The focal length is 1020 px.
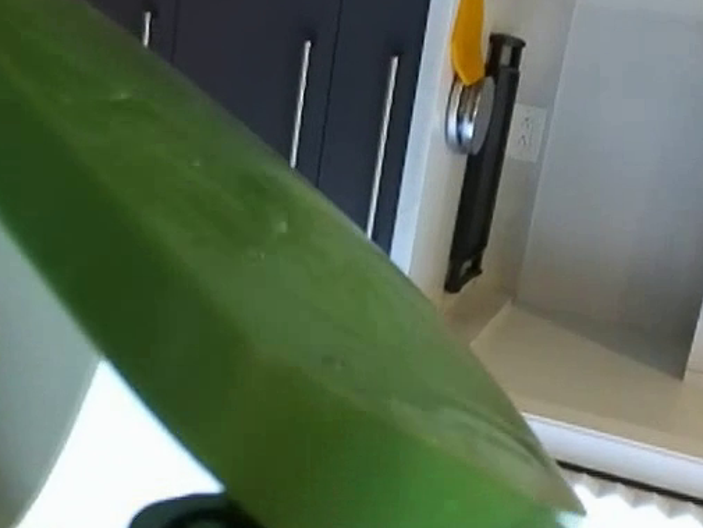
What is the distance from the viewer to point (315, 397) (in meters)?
0.11

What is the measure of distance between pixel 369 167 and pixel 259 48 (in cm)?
27.6

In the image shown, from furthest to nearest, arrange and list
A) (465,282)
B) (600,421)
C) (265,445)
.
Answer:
(465,282) > (600,421) > (265,445)

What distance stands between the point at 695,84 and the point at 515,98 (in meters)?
0.37

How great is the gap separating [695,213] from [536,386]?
23.29 inches

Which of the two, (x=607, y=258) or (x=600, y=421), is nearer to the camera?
(x=600, y=421)

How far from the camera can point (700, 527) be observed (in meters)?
1.57

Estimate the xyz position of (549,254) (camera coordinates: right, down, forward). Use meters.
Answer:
(0.447, -0.021, 2.295)

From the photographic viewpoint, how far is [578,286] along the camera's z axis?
227.7 centimetres

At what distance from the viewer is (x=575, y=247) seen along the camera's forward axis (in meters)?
2.27

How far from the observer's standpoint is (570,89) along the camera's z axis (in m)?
2.22

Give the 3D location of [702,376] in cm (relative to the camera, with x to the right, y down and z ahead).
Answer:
(68.4, 22.1, 196.2)

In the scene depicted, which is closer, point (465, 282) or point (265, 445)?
point (265, 445)

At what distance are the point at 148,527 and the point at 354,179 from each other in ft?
5.39

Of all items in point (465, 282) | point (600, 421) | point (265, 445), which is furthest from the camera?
point (465, 282)

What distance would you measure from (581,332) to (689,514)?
61.2 centimetres

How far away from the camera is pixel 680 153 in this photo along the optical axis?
2.14m

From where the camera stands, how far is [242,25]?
1.76 metres

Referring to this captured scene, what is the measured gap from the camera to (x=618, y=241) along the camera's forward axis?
2.22m

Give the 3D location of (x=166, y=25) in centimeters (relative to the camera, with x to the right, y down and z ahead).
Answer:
(-32.1, -41.3, 181.4)

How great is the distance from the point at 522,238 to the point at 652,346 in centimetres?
38.9

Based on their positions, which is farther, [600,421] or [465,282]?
[465,282]

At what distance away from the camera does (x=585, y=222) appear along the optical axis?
225.0 centimetres
